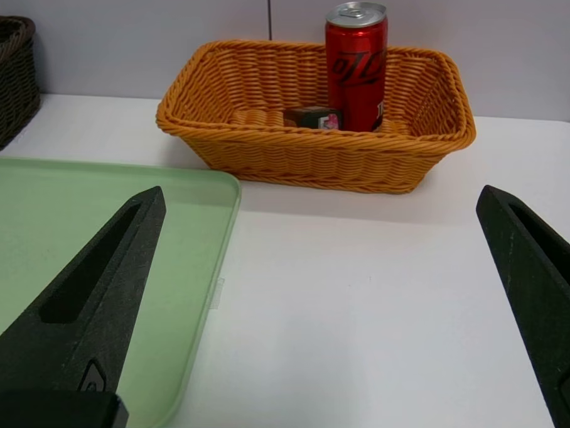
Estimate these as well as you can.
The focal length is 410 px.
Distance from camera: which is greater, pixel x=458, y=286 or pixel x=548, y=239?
pixel x=458, y=286

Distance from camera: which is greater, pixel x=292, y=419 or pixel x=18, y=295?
pixel x=18, y=295

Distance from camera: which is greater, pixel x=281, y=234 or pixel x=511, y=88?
pixel x=511, y=88

